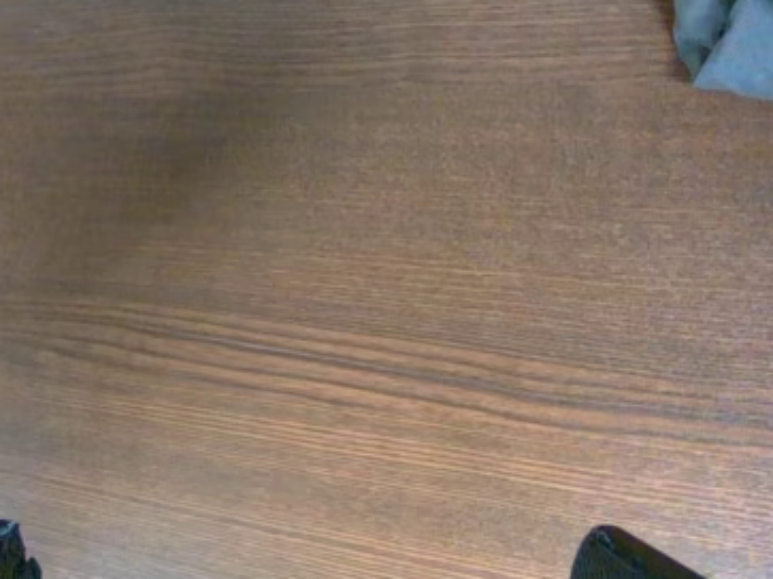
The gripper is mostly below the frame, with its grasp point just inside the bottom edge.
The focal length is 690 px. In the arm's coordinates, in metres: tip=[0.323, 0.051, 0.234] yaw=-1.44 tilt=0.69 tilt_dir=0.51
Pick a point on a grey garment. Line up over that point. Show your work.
Grey garment: at (759, 50)
Going straight down, the gripper lands at: (454, 485)
Error right in the picture: about 0.137 m
Error up in the picture: about 0.182 m
Picture right, in the arm's axes = (cos(yaw), sin(yaw)) = (cos(-1.44), sin(-1.44)) = (0.130, -0.991)
Picture up, in the arm's axes = (-sin(yaw), cos(yaw)) = (0.991, 0.130)
Move = error right * picture right + error up * picture up = 0.137 * (0.130, -0.991) + 0.182 * (0.991, 0.130) = (0.198, -0.112) m
Target = tip + move = (0.323, 0.051) + (0.198, -0.112) = (0.521, -0.061) m
Length of the move = sqrt(0.198^2 + (-0.112)^2) = 0.227 m
Lined up before moving (within 0.02 m)? 0.227 >= 0.02, so no
